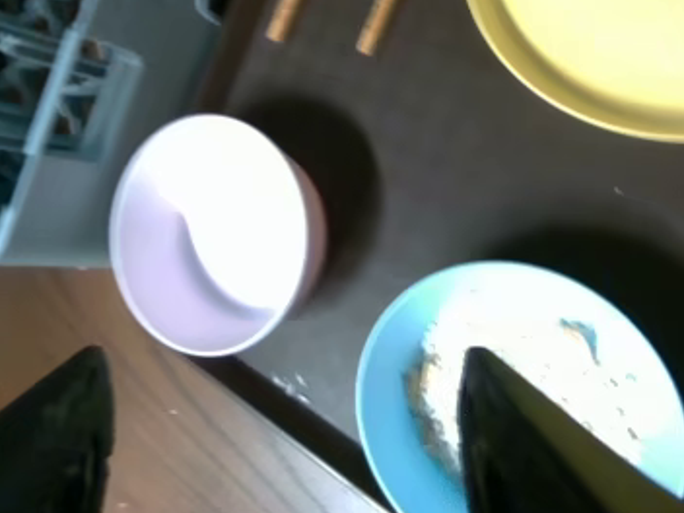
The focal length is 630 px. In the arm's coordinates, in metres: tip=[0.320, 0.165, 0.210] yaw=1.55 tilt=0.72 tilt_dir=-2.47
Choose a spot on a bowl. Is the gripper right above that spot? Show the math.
Bowl: at (531, 292)
Where the gripper would land: (511, 297)
Error right in the image ≈ 0.009 m
Error up in the image ≈ 0.003 m
Image right, in the arm's axes = (cos(yaw), sin(yaw)) = (cos(1.55), sin(1.55)) = (0.021, 1.000)
Image up, in the arm's axes = (-sin(yaw), cos(yaw)) = (-1.000, 0.021)
Move = error right × image right + error up × image up = 0.009 × (0.021, 1.000) + 0.003 × (-1.000, 0.021) = (-0.003, 0.009) m
Goal = tip + move = (0.320, 0.165) + (-0.003, 0.009) = (0.317, 0.174) m
Length of the move = √((-0.003)² + 0.009²) = 0.009 m
Lined up (within 0.02 m)? 0.009 < 0.02, so yes
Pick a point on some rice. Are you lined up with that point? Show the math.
Rice: at (545, 346)
Where the gripper would land: (511, 297)
Error right in the image ≈ 0.012 m
Error up in the image ≈ -0.022 m
Image right, in the arm's axes = (cos(yaw), sin(yaw)) = (cos(1.55), sin(1.55)) = (0.021, 1.000)
Image up, in the arm's axes = (-sin(yaw), cos(yaw)) = (-1.000, 0.021)
Move = error right × image right + error up × image up = 0.012 × (0.021, 1.000) + (-0.022) × (-1.000, 0.021) = (0.022, 0.012) m
Goal = tip + move = (0.320, 0.165) + (0.022, 0.012) = (0.342, 0.177) m
Length of the move = √(0.022² + 0.012²) = 0.025 m
Lined up (within 0.02 m)? 0.025 ≥ 0.02, so no
